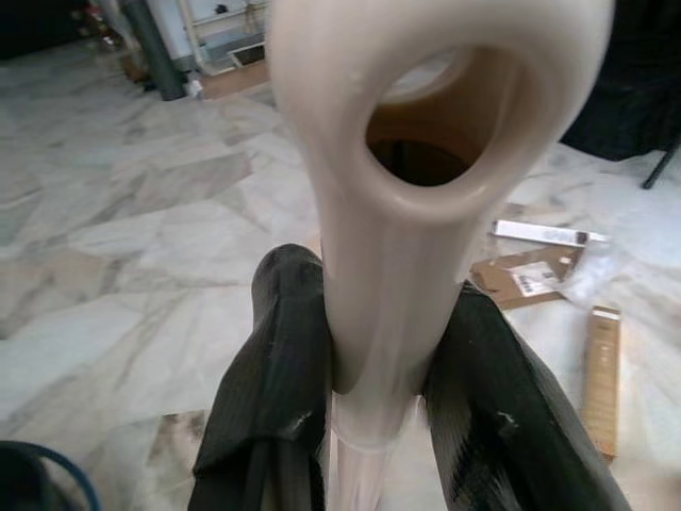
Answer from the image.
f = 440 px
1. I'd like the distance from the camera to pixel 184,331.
approx. 104.1 cm
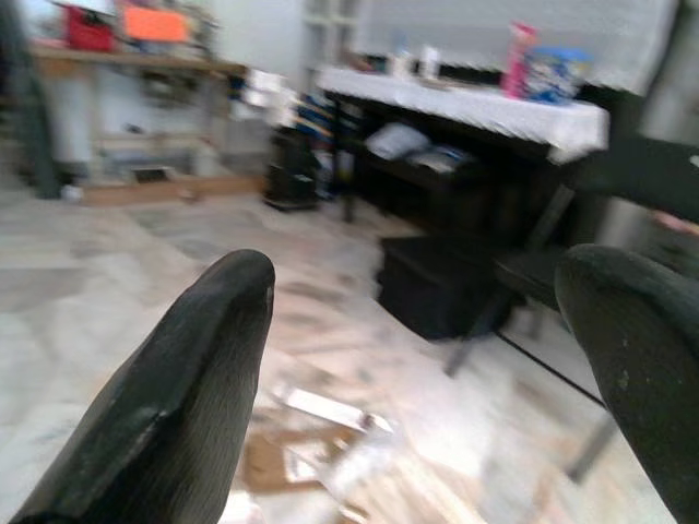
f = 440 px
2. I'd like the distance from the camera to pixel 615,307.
approx. 7.9 cm
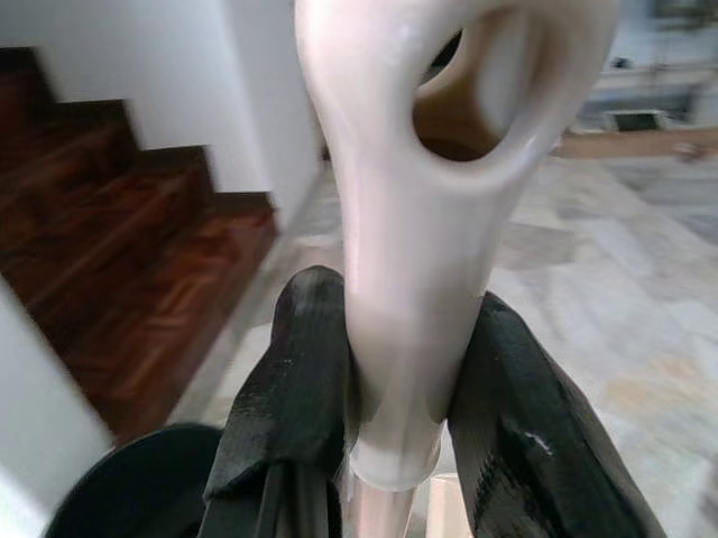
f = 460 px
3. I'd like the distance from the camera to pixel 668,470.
approx. 83.1 cm
